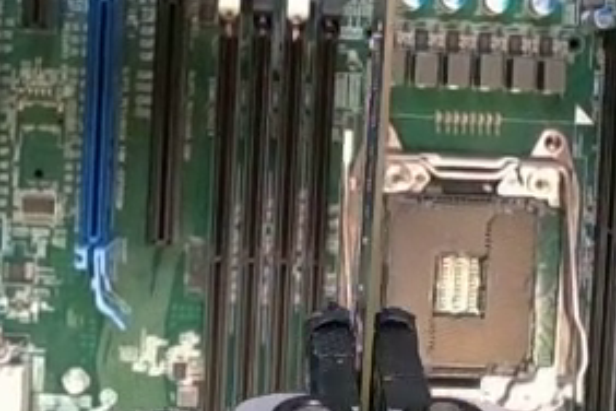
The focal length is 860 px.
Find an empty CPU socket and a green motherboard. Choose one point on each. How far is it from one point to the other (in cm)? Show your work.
Empty CPU socket: at (459, 278), depth ≈ 27.6 cm
Green motherboard: at (29, 116), depth ≈ 26.9 cm
Difference across the image ≈ 14.5 cm
Depth difference = 27.6 − 26.9 = 0.7 cm
Total distance = √(difference across the image² + depth difference²) = √(14.5² + 0.7²) = 14.5 cm
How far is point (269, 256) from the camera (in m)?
0.271
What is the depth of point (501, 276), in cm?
27.7
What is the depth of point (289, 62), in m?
0.268
